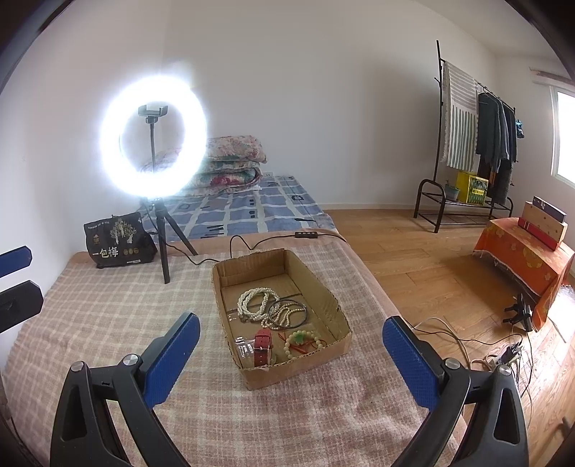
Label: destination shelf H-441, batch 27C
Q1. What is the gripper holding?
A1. Nothing

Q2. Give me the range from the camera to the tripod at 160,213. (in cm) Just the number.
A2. 46.7

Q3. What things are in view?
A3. A lit ring light on a tripod, a black bag, an open cardboard box of small items, a bed with folded bedding, a clothes rack, a cloth-covered table and some cables are in view.

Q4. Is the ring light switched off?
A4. No, it's lit.

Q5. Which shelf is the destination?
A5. The destination is shelf H-441.

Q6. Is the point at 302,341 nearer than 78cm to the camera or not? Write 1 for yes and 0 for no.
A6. 1

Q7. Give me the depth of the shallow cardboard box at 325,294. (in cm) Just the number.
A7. 36.7

